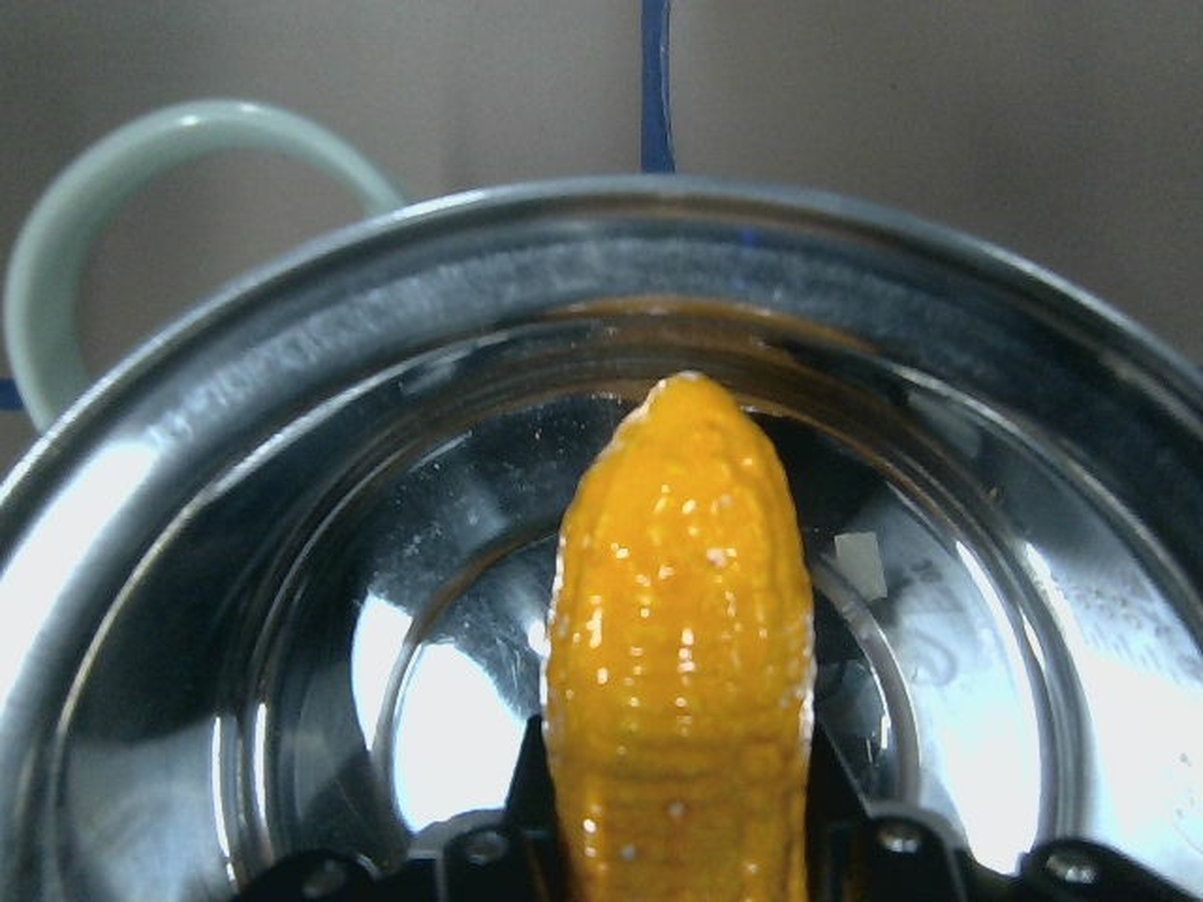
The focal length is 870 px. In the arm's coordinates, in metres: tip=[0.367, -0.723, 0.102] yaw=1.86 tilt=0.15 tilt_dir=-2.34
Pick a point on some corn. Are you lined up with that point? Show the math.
Corn: pixel (679, 718)
Spot straight below the gripper: (671, 771)
Error right in the image ~ 0.001 m
Error up in the image ~ 0.022 m
Image right, in the arm's axes = (cos(yaw), sin(yaw)) = (cos(1.86), sin(1.86)) = (-0.285, 0.958)
Image up, in the arm's axes = (-sin(yaw), cos(yaw)) = (-0.958, -0.285)
Move = error right * image right + error up * image up = 0.001 * (-0.285, 0.958) + 0.022 * (-0.958, -0.285) = (-0.021, -0.005) m
Goal = tip + move = (0.367, -0.723) + (-0.021, -0.005) = (0.346, -0.728) m
Distance to move = sqrt((-0.021)**2 + (-0.005)**2) = 0.022 m
Lined up (within 0.02 m)? 0.022 >= 0.02, so no
